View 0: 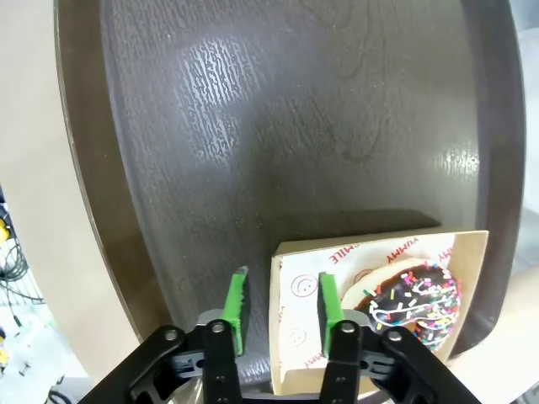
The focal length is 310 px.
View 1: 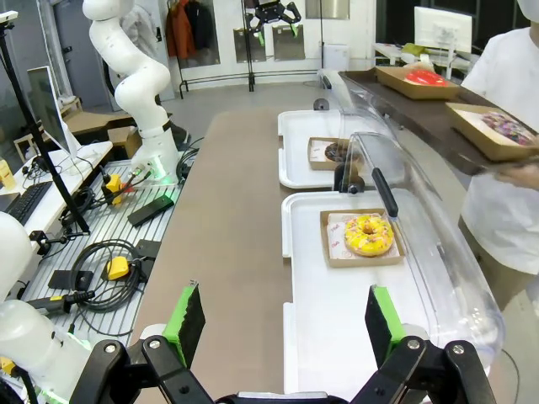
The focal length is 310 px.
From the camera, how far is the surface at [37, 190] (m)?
0.972 m

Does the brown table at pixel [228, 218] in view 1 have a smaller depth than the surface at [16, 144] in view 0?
No

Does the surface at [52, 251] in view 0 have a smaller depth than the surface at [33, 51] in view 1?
Yes

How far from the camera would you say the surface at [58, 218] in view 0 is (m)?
0.369 m

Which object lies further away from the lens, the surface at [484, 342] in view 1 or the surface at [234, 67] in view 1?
The surface at [234, 67] in view 1

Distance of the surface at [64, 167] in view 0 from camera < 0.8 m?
Yes

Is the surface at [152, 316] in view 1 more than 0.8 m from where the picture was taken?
No

